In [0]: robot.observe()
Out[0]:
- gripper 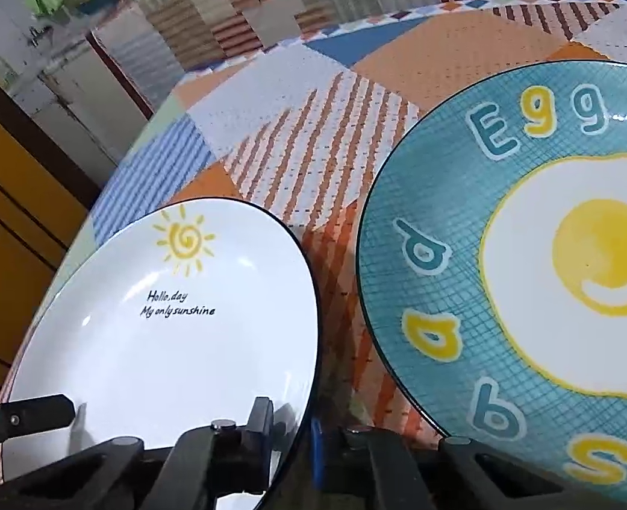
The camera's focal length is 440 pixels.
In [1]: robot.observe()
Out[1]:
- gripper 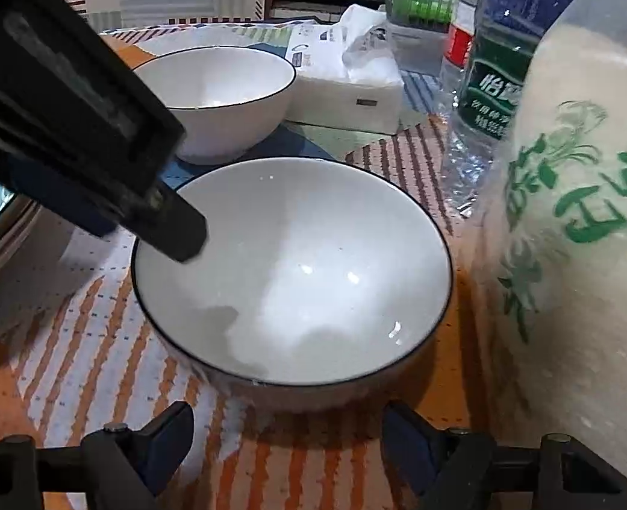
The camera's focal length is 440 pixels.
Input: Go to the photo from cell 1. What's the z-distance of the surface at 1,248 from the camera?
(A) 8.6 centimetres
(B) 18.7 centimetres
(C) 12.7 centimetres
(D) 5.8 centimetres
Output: (B) 18.7 centimetres
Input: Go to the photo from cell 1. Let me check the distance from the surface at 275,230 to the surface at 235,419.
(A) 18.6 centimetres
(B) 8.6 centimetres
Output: (B) 8.6 centimetres
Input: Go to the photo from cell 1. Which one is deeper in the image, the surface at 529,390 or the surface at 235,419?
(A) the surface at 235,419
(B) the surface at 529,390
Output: (A) the surface at 235,419
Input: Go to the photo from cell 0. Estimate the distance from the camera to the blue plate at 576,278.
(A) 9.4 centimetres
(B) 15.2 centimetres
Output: (B) 15.2 centimetres
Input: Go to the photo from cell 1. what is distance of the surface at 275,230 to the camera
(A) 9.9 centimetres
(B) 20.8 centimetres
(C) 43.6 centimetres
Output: (B) 20.8 centimetres
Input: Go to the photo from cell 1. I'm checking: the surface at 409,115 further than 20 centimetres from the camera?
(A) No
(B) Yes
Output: (B) Yes
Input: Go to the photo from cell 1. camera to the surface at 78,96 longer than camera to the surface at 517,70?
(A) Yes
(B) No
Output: (B) No
